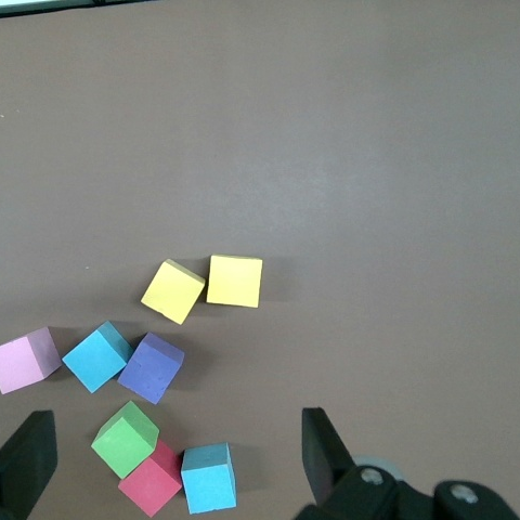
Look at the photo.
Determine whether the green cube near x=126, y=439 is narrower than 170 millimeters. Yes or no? yes
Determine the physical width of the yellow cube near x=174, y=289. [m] My estimate is 0.059 meters.
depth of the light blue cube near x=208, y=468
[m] It's about 0.539 meters away.
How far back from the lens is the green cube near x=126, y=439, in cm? About 53.5 centimeters from the camera.
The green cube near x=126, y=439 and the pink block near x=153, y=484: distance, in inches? It's about 2.8 inches.
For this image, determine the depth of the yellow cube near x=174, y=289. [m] About 0.519 meters from the camera.
